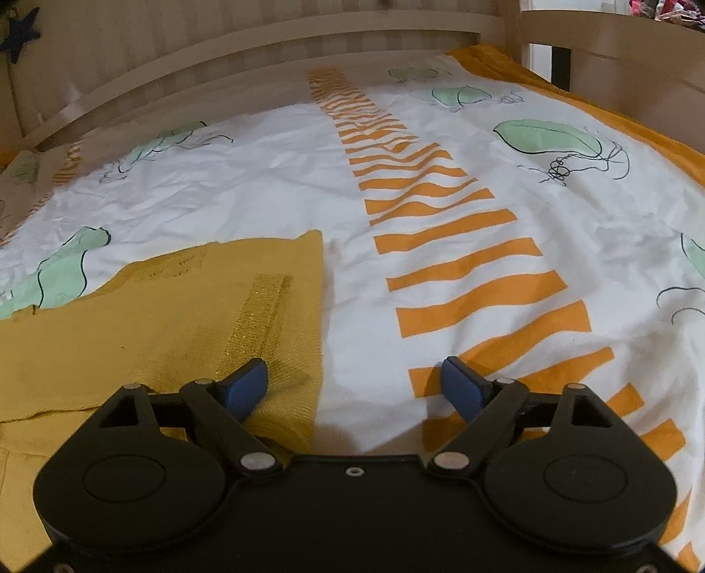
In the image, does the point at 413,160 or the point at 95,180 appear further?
the point at 95,180

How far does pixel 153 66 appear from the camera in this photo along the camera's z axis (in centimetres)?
70.4

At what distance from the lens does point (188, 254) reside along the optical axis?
216 millimetres

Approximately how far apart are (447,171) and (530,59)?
84.9 cm

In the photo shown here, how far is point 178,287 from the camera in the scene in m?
0.187

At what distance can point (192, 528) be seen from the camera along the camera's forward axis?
0.120 ft

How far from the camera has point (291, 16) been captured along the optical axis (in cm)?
71.9

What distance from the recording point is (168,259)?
216 mm

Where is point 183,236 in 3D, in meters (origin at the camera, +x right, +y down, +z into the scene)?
(-0.143, -0.045, 0.244)

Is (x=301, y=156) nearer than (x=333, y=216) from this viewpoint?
No

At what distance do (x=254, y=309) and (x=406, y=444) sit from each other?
100 millimetres

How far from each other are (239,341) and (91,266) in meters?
0.201

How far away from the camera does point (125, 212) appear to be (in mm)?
330

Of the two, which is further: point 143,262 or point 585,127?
point 585,127

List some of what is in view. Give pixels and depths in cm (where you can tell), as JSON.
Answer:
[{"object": "glittery band", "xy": [260, 318]}, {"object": "post", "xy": [512, 33], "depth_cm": 69.3}, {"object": "sheet", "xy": [440, 176], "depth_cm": 25.9}]

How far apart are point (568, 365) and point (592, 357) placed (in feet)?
0.048

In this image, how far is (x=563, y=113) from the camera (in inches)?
14.67

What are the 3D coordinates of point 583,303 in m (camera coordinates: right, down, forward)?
(0.115, 0.007, 0.139)
